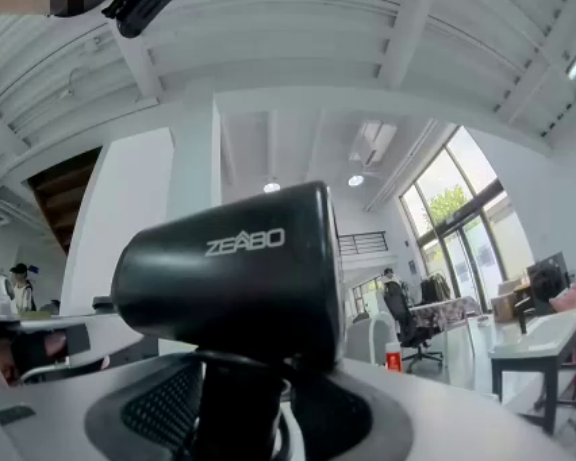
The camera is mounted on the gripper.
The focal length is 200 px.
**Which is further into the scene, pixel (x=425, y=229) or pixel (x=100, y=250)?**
Pixel (x=425, y=229).

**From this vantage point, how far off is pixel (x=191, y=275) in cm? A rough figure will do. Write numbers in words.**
Eight centimetres.

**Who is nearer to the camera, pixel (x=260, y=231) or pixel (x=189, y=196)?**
Pixel (x=260, y=231).

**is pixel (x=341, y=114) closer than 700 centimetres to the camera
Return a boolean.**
True

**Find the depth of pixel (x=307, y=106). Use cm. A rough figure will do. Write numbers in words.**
One hundred forty-seven centimetres.

